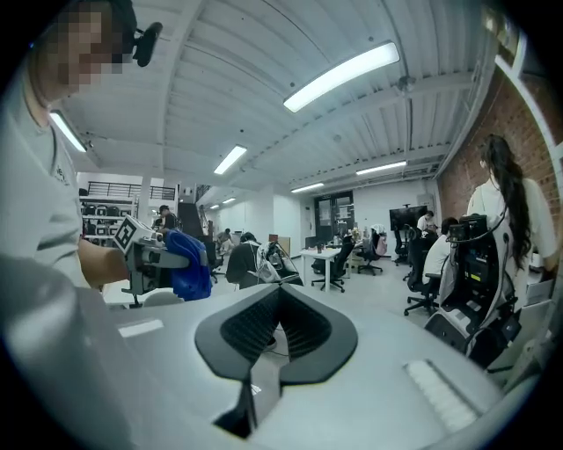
From where the picture was taken, point (306,241) is about 8.2 ft away.
From where the picture was taken, point (266,107) is about 5.0 ft away.
From where the picture was taken, point (228,249) is about 15.3 ft away.
From where the picture was taken, point (265,141) is about 7.8 ft away.
From where the picture was taken, point (285,240) is about 14.3 ft away.
From where the picture was taken, point (312,159) is about 10.2 ft away.
Point (228,249) and point (266,107) sit about 14.8 ft from each other.
